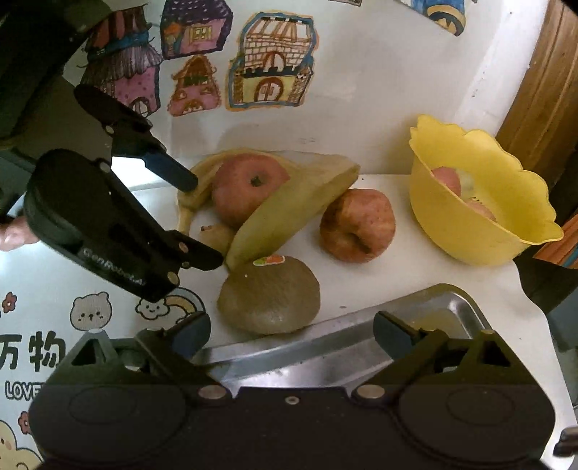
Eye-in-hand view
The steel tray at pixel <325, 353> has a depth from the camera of 18.1 cm.
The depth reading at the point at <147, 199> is 24.1 cm.
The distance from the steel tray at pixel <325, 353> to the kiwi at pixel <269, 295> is 6.4 cm.
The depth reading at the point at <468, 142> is 29.9 cm.
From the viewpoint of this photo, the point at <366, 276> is 23.5 cm away.
